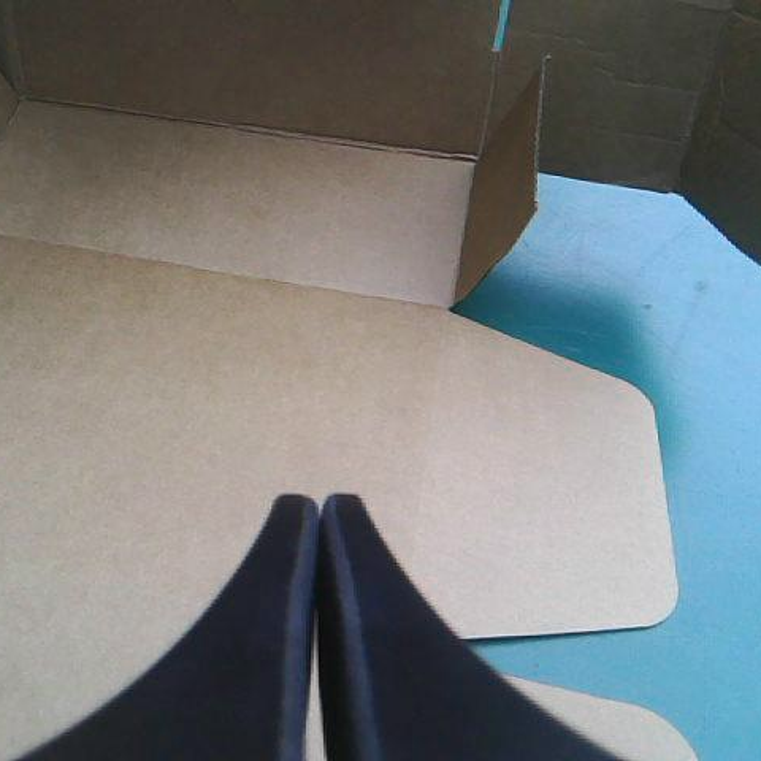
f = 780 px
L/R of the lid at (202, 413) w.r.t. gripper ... Left.
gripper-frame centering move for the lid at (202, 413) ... Left: 4.9 cm, down: 7.8 cm.
